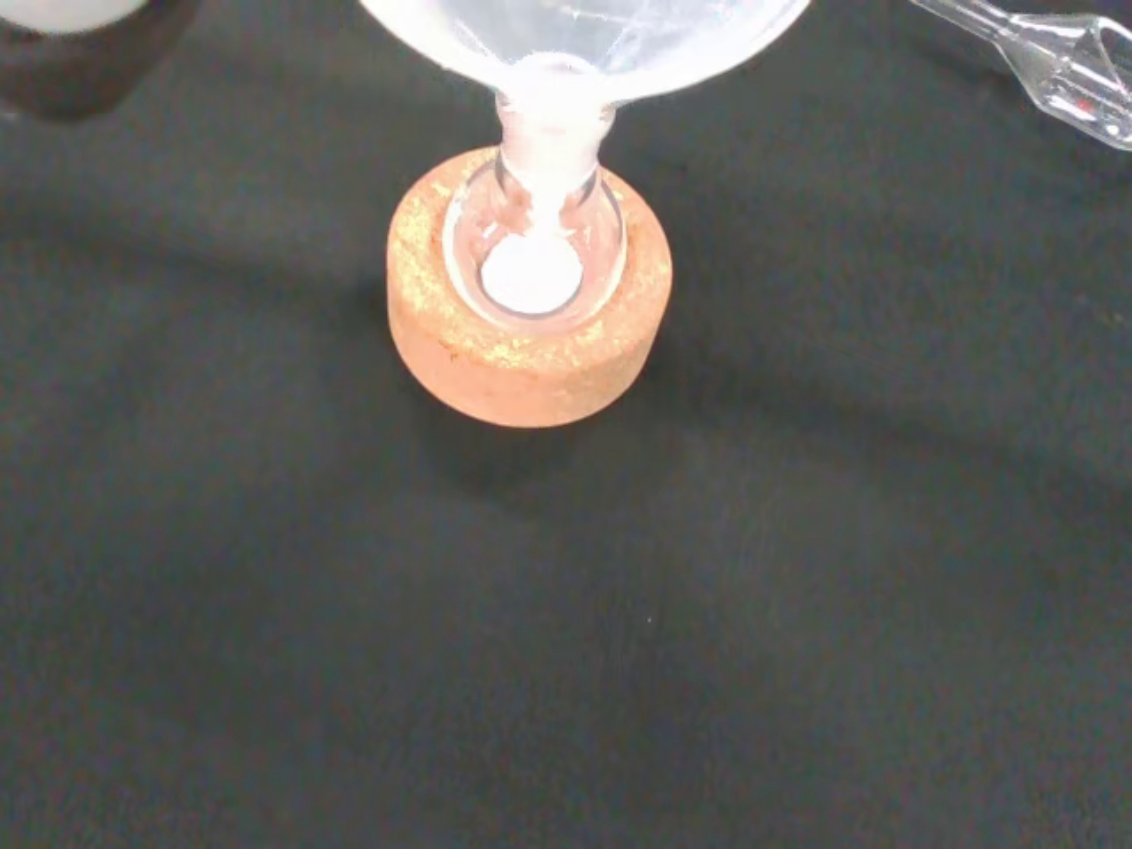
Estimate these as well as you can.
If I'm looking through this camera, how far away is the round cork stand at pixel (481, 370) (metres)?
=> Maybe 0.281 m.
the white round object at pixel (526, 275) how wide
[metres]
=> About 0.027 m.
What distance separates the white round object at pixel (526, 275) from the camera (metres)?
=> 0.288 m or so.
